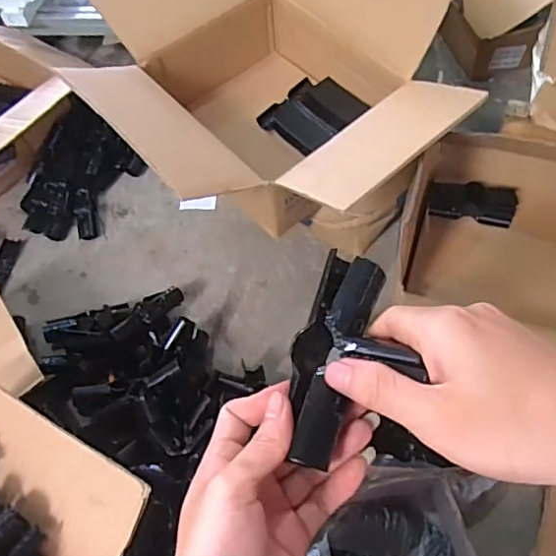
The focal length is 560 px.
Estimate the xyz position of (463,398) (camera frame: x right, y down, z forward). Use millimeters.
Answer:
(86, 56, 259)

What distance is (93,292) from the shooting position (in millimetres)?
961

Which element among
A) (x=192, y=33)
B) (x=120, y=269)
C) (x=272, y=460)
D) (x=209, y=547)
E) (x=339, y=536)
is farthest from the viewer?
(x=120, y=269)

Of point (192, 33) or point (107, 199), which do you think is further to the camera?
point (107, 199)

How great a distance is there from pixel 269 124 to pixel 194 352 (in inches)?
15.44

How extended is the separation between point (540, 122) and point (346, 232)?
337 mm

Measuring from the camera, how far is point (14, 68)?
1.266 m

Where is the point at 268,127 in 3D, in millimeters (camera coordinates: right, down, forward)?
(-16, -249, 922)

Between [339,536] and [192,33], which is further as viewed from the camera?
[192,33]

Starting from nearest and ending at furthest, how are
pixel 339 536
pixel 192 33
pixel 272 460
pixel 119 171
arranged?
pixel 272 460 < pixel 339 536 < pixel 192 33 < pixel 119 171

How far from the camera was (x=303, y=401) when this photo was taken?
316mm

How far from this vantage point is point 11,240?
1.023 meters

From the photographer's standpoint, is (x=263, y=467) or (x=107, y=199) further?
(x=107, y=199)

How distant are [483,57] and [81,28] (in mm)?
857

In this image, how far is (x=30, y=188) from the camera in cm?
104.8

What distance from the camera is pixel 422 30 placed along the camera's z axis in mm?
751

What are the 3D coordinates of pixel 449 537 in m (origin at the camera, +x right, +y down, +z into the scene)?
(0.214, 0.324, 0.700)

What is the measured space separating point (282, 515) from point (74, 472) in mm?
363

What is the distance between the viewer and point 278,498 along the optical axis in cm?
33.1

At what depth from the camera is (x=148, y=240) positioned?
0.998 m

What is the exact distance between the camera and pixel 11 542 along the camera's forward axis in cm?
57.2

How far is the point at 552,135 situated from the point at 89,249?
2.591 feet

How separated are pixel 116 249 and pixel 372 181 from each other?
537 mm
